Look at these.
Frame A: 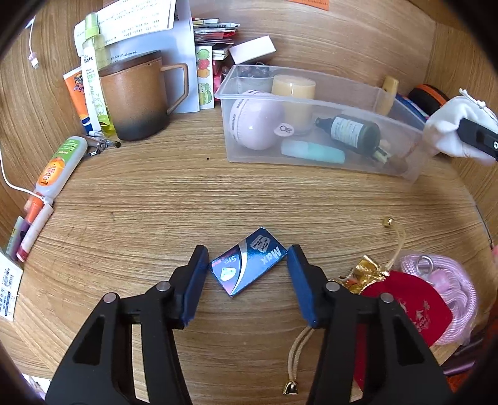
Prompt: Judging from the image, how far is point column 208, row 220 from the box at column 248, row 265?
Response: 51 mm

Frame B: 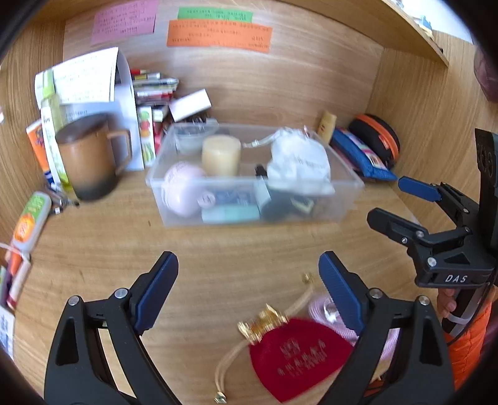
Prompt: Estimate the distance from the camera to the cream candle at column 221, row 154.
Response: 239 mm

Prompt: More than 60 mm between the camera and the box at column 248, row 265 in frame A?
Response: Yes

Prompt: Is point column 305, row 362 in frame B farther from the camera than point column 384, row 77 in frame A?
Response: No

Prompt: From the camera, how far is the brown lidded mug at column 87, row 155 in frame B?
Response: 181 mm

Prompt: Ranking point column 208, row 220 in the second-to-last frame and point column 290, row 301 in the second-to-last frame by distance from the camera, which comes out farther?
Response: Point column 208, row 220 in the second-to-last frame

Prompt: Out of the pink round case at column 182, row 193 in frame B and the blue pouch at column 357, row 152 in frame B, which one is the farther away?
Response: The blue pouch

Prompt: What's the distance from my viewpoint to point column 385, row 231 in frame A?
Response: 143 mm

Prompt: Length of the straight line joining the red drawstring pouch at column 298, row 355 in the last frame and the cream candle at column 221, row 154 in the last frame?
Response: 233 mm

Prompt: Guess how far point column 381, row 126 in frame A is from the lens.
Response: 141 mm

